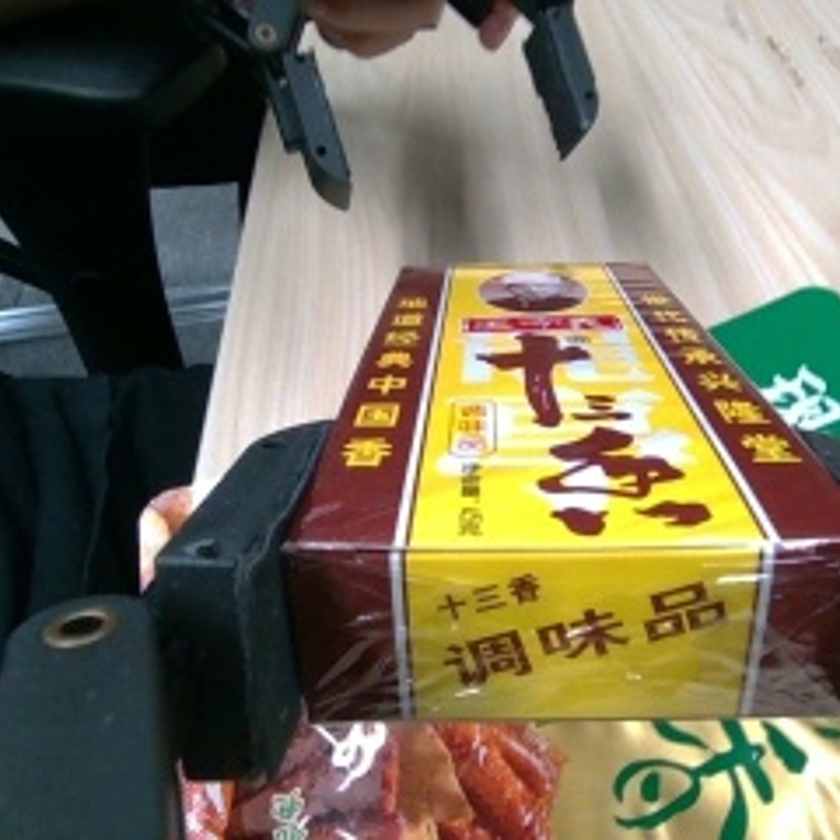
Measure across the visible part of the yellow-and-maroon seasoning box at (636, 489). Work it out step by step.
Physical size ≈ 5.8 cm
Edge pixels: (308, 496), (836, 486)
Apparent size = √((836 − 308)² + (496 − 486)²) = 528 px
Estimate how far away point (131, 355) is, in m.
0.498
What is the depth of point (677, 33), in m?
0.400
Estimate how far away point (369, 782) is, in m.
0.172
